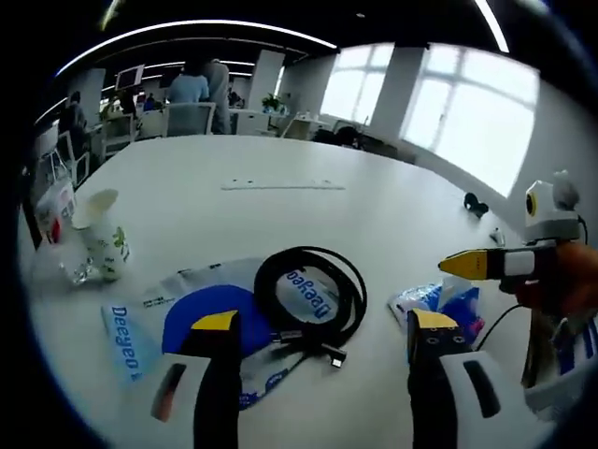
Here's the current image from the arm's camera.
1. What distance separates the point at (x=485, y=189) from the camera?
Approximately 1633 mm.
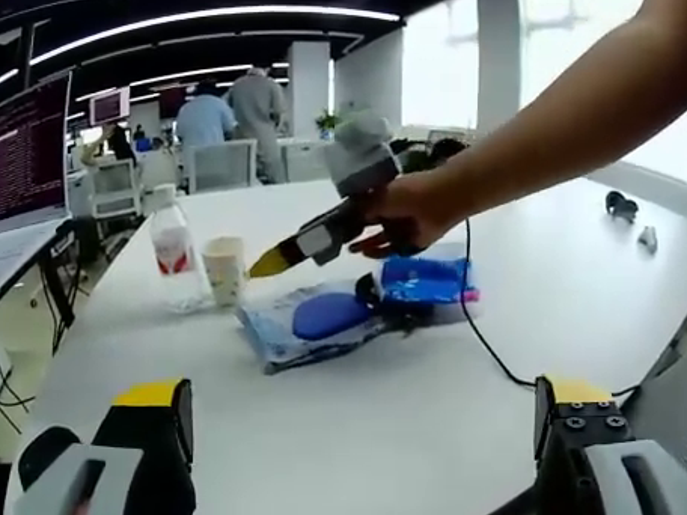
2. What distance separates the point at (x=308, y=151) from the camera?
Approximately 3283 mm.
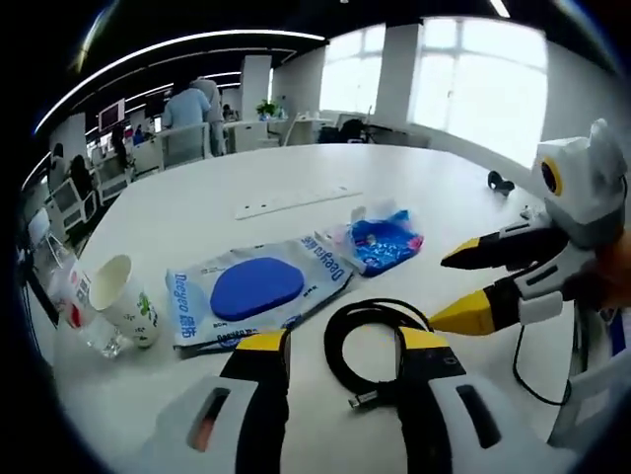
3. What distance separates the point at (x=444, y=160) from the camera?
Approximately 1103 mm.
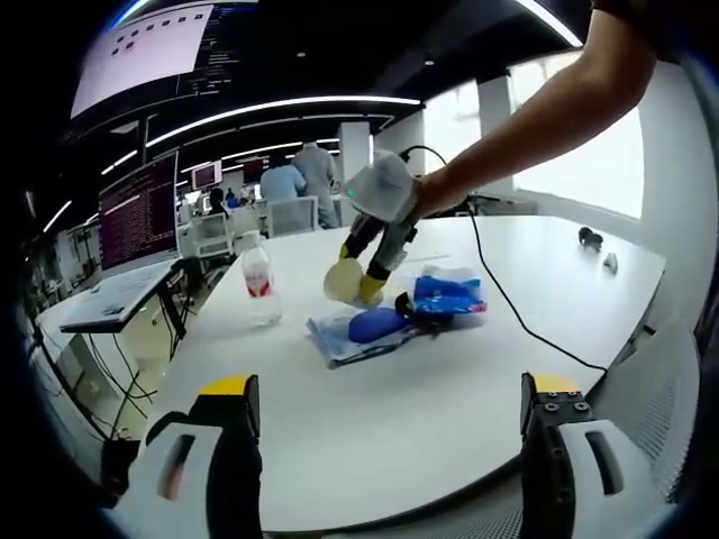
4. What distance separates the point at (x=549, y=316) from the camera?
Approximately 390 mm.
